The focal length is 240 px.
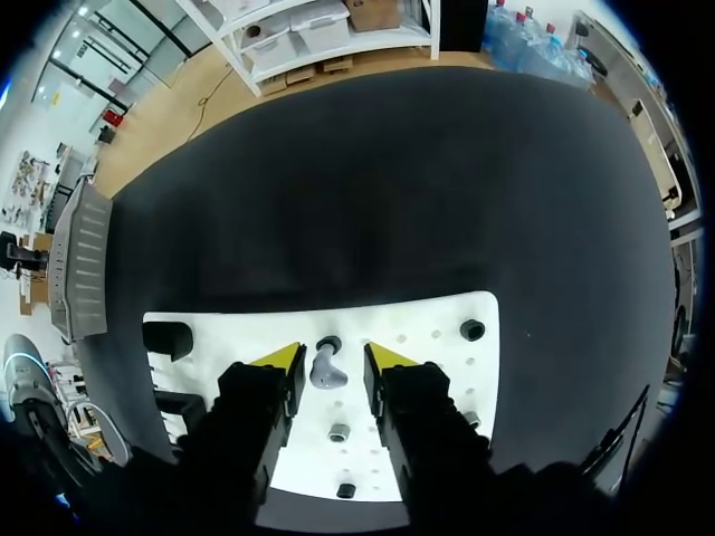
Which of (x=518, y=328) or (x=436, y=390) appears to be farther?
(x=518, y=328)

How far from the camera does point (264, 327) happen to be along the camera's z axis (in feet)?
0.464

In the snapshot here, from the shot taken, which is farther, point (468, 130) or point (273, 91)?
point (273, 91)

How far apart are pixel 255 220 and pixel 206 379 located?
131 millimetres

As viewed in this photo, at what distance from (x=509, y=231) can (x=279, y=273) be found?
0.502ft

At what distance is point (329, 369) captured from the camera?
0.318 feet

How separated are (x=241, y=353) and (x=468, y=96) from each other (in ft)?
0.864

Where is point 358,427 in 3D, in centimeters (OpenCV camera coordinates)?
(0.9, 10.3, 11.9)

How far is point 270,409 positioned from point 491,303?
12.1 centimetres

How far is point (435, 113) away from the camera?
0.472 feet

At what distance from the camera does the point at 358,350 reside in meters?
0.127

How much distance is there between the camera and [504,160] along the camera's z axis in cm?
12.8

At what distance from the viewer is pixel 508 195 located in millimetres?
125

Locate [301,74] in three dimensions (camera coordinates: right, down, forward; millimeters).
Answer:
(-256, -1137, 1095)

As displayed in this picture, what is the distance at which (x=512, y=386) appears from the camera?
0.352 ft

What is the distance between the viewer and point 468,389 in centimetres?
10.9

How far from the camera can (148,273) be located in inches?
7.39

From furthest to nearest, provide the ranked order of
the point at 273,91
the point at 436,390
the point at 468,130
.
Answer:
the point at 273,91, the point at 468,130, the point at 436,390

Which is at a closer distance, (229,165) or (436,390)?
(436,390)

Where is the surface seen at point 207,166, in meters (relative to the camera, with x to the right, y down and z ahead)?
(-0.129, -0.089, 0.186)

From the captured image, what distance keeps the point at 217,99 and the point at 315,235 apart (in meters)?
1.948

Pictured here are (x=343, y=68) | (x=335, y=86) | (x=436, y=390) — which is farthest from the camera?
(x=343, y=68)

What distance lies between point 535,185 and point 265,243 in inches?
7.84
